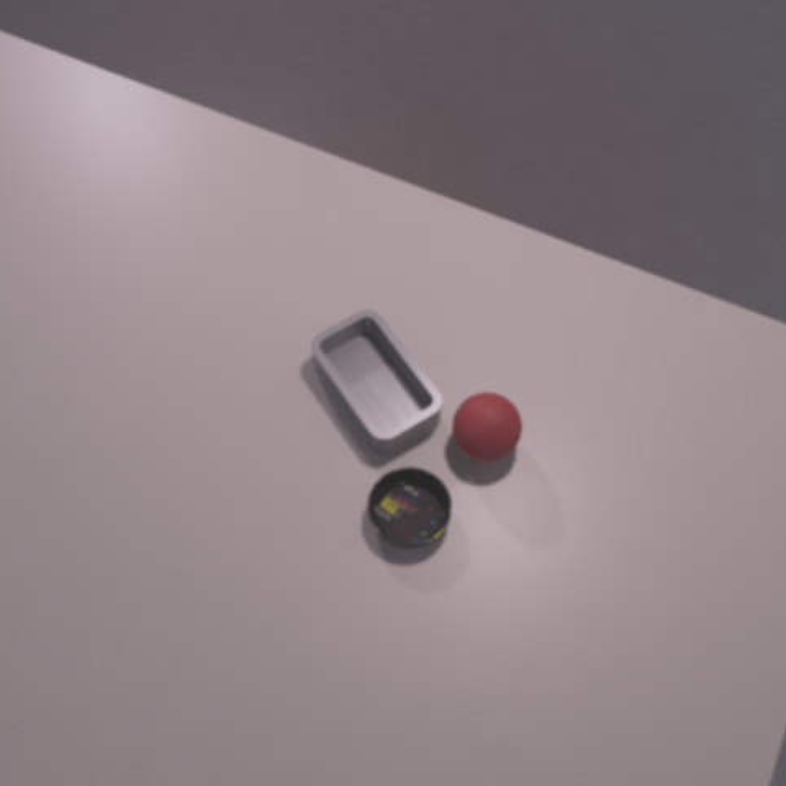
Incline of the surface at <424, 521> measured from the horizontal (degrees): 0°
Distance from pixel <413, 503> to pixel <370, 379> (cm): 14cm
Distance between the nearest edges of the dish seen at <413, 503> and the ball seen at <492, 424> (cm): 4cm
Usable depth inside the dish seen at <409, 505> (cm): 2cm
